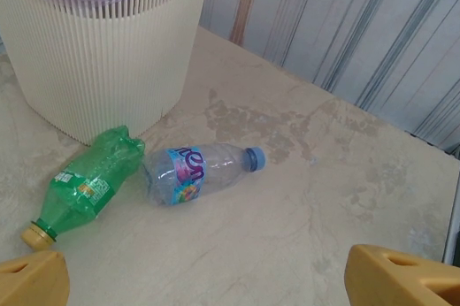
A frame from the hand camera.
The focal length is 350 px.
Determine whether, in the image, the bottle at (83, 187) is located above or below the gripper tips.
above

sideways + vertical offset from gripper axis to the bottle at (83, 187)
left 0.124 m / down 0.132 m

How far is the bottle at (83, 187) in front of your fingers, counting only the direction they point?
0.227 m

